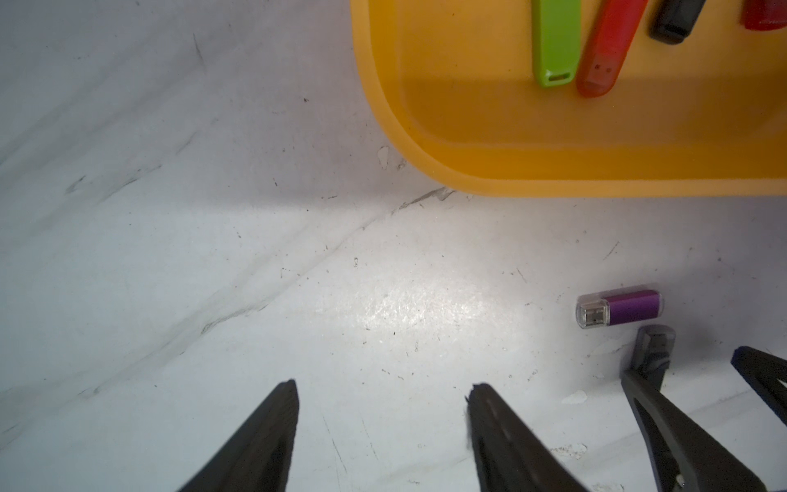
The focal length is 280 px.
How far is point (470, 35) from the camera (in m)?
0.139
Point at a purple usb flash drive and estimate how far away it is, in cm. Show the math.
Position in the image: (616, 310)
Edge pixels: (576, 316), (662, 302)
Size in pixels = √((662 - 576)² + (316 - 302)²) = 87 px
Physical size ≈ 5.2 cm
Depth = focal length × physical size / size in pixels = 280 × 5.2 / 87 = 16.7 cm
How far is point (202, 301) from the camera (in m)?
0.181
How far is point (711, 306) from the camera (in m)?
0.180
